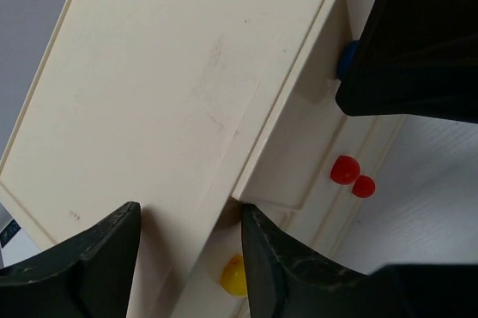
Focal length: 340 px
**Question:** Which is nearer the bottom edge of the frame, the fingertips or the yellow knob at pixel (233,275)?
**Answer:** The yellow knob at pixel (233,275).

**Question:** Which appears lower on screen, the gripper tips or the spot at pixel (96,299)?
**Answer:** The spot at pixel (96,299).

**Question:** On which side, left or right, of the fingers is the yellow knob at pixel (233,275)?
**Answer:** Right.

